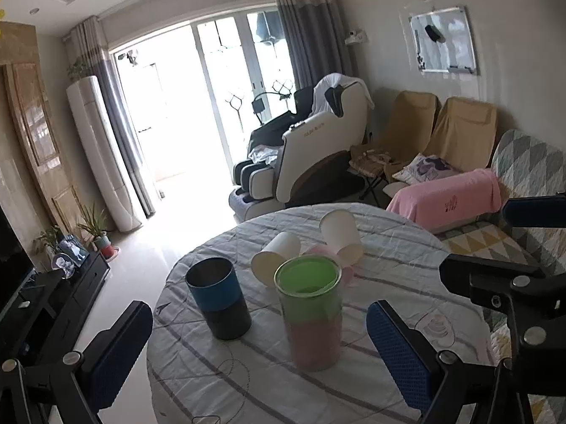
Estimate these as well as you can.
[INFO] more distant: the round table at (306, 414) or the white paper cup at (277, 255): The white paper cup.
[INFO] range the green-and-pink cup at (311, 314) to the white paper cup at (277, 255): 6.6 inches.
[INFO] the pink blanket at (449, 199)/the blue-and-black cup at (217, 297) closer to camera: The blue-and-black cup.
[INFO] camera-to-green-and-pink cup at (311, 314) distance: 9.2 inches.
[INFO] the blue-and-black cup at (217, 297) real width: 2.4 inches.
